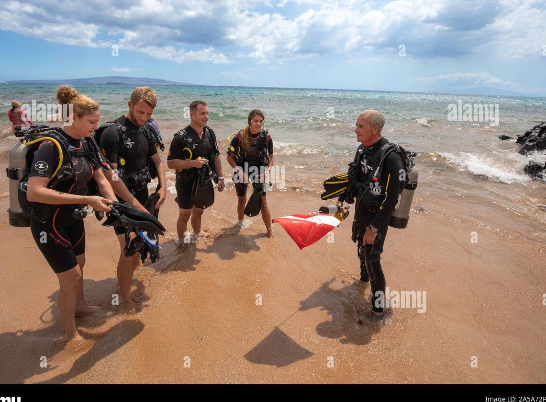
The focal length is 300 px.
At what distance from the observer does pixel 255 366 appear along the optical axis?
2.94 m

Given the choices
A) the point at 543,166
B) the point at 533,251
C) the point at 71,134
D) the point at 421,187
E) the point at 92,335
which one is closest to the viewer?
the point at 71,134

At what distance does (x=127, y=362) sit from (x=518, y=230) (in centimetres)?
718

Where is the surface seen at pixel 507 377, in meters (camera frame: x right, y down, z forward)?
(2.29, 1.73, 3.10)

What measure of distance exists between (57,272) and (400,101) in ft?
246

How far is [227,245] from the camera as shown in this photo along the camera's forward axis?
5181 mm

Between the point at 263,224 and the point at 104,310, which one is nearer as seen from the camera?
the point at 104,310

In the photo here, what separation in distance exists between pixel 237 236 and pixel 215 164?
1430mm

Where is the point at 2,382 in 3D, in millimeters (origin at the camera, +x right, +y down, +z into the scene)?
(-2396, 1603, 2600)

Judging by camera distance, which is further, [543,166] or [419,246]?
[543,166]

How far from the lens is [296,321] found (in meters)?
3.58

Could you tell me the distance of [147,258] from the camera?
471 cm

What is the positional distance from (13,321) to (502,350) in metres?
5.34

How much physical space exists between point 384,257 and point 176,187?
138 inches

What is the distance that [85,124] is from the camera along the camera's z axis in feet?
8.48

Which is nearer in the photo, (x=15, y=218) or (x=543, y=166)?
(x=15, y=218)

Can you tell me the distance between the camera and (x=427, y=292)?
14.1 ft

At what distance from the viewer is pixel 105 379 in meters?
2.69

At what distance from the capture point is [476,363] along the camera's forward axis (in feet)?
10.5

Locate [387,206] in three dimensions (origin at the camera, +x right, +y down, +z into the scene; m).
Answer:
(1.18, 0.05, 3.20)

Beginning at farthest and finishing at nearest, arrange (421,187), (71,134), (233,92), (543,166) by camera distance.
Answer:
(233,92), (543,166), (421,187), (71,134)

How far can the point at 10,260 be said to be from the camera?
13.9ft
